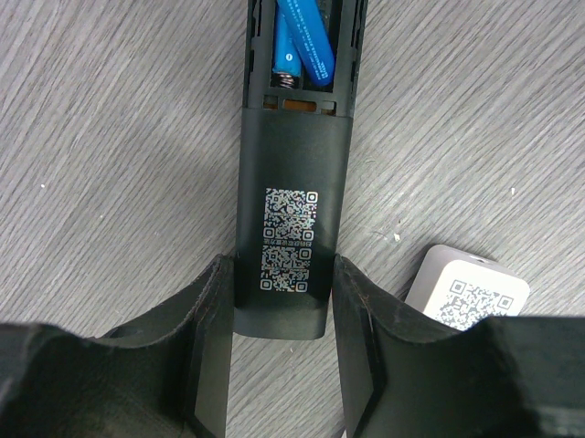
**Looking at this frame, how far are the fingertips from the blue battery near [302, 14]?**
91 mm

